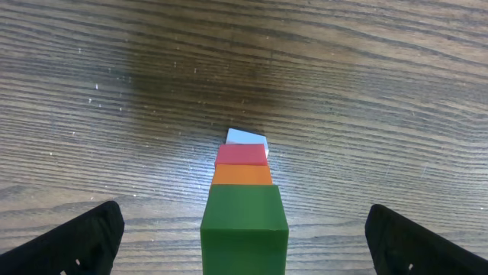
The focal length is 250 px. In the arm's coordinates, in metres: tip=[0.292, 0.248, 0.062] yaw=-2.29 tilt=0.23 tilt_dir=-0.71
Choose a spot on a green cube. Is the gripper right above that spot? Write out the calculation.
Green cube: pixel (244, 221)
Spot straight below the gripper: (243, 216)
Gap right in the image ≈ 0.001 m
Gap up in the image ≈ 0.011 m
Image right, in the arm's axes = (cos(yaw), sin(yaw)) = (cos(-2.29), sin(-2.29)) = (-0.659, -0.752)
Image up, in the arm's axes = (-sin(yaw), cos(yaw)) = (0.752, -0.659)
Move = gap right × image right + gap up × image up = 0.001 × (-0.659, -0.752) + 0.011 × (0.752, -0.659) = (0.008, -0.008) m
Target = tip + move = (0.292, 0.248) + (0.008, -0.008) = (0.300, 0.240) m
Distance to move = √(0.008² + (-0.008)²) = 0.011 m
Lined up (within 0.02 m)? 0.011 < 0.02, so yes
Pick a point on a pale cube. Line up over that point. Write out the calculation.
Pale cube: pixel (247, 137)
Spot straight below the gripper: (243, 216)
Gap right in the image ≈ 0.002 m
Gap up in the image ≈ 0.013 m
Image right, in the arm's axes = (cos(yaw), sin(yaw)) = (cos(-2.29), sin(-2.29)) = (-0.659, -0.752)
Image up, in the arm's axes = (-sin(yaw), cos(yaw)) = (0.752, -0.659)
Move = gap right × image right + gap up × image up = 0.002 × (-0.659, -0.752) + 0.013 × (0.752, -0.659) = (0.008, -0.010) m
Target = tip + move = (0.292, 0.248) + (0.008, -0.010) = (0.300, 0.238) m
Distance to move = √(0.008² + (-0.010)²) = 0.013 m
Lined up before the move (within 0.02 m)? 0.013 < 0.02, so yes
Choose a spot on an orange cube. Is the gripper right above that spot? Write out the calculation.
Orange cube: pixel (241, 175)
Spot straight below the gripper: (243, 216)
Gap right in the image ≈ -0.001 m
Gap up in the image ≈ 0.012 m
Image right, in the arm's axes = (cos(yaw), sin(yaw)) = (cos(-2.29), sin(-2.29)) = (-0.659, -0.752)
Image up, in the arm's axes = (-sin(yaw), cos(yaw)) = (0.752, -0.659)
Move = gap right × image right + gap up × image up = -0.001 × (-0.659, -0.752) + 0.012 × (0.752, -0.659) = (0.010, -0.007) m
Target = tip + move = (0.292, 0.248) + (0.010, -0.007) = (0.302, 0.241) m
Distance to move = √(0.010² + (-0.007)²) = 0.012 m
Lined up (within 0.02 m)? 0.012 < 0.02, so yes
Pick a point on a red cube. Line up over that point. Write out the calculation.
Red cube: pixel (242, 154)
Spot straight below the gripper: (243, 216)
Gap right in the image ≈ 0.000 m
Gap up in the image ≈ 0.014 m
Image right, in the arm's axes = (cos(yaw), sin(yaw)) = (cos(-2.29), sin(-2.29)) = (-0.659, -0.752)
Image up, in the arm's axes = (-sin(yaw), cos(yaw)) = (0.752, -0.659)
Move = gap right × image right + gap up × image up = 0.000 × (-0.659, -0.752) + 0.014 × (0.752, -0.659) = (0.011, -0.009) m
Target = tip + move = (0.292, 0.248) + (0.011, -0.009) = (0.303, 0.239) m
Distance to move = √(0.011² + (-0.009)²) = 0.014 m
Lined up before the move (within 0.02 m)? 0.014 < 0.02, so yes
